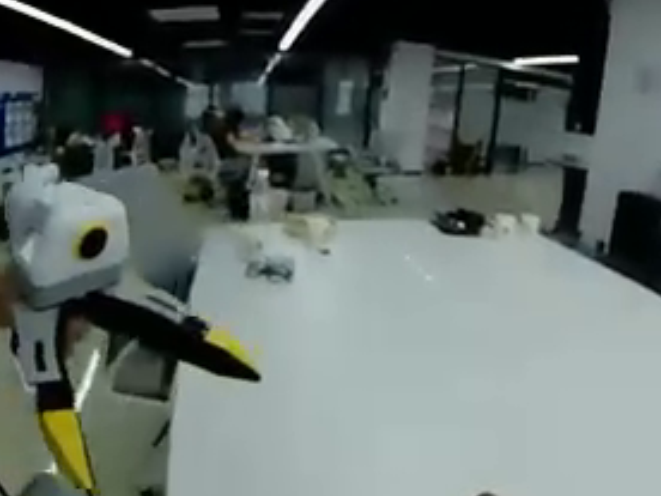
Prompt: Pixel [461, 353] and pixel [434, 82]: which of them is farther from the lens?
Response: pixel [434, 82]

Prompt: Pixel [128, 82] and pixel [647, 25]: which of them is farther from the lens?
Response: pixel [128, 82]

Prompt: Pixel [298, 161] and pixel [659, 154]: which of them is farther from the lens?
Response: pixel [298, 161]

Prompt: Quick one: depth of pixel [262, 437] in metres? Roughly is fine.
Response: 0.6

Prompt: Could you work out the distance between pixel [659, 154] and pixel [434, 82] in metres? Roughly is fine.
Response: 4.6

Prompt: What is the true 3D distance from pixel [262, 437] to pixel [647, 25] in metres? Roughly is fine.
Response: 3.3

